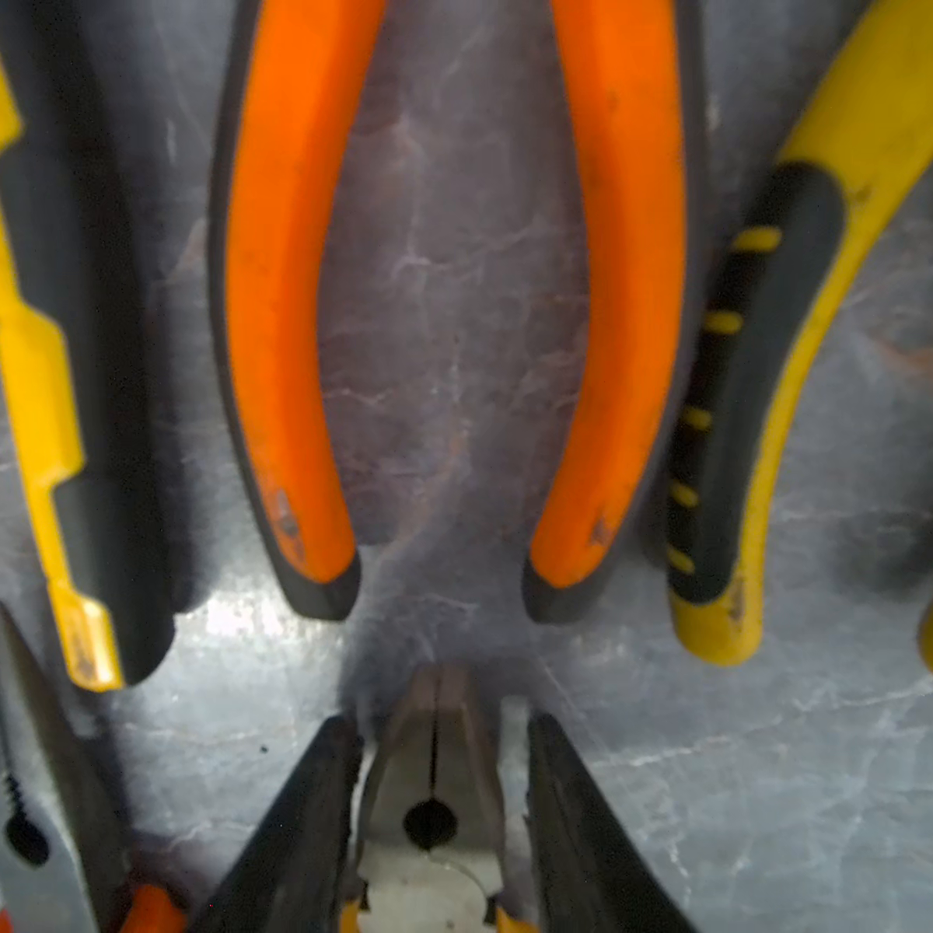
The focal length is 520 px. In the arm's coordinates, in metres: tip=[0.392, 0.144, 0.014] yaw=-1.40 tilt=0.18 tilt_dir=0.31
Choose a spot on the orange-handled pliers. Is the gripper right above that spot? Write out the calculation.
Orange-handled pliers: pixel (303, 43)
Spot straight below the gripper: (437, 751)
Gap right in the picture ≈ -0.013 m
Gap up in the picture ≈ 0.096 m
Picture right, in the arm's axes = (cos(yaw), sin(yaw)) = (cos(-1.40), sin(-1.40)) = (0.170, -0.985)
Picture up, in the arm's axes = (-sin(yaw), cos(yaw)) = (0.985, 0.170)
Move = gap right × picture right + gap up × picture up = -0.013 × (0.170, -0.985) + 0.096 × (0.985, 0.170) = (0.092, 0.029) m
Target = tip + move = (0.392, 0.144) + (0.092, 0.029) = (0.484, 0.173) m
Distance to move = √(0.092² + 0.029²) = 0.096 m
Lined up (within 0.02 m)? 0.096 ≥ 0.02, so no
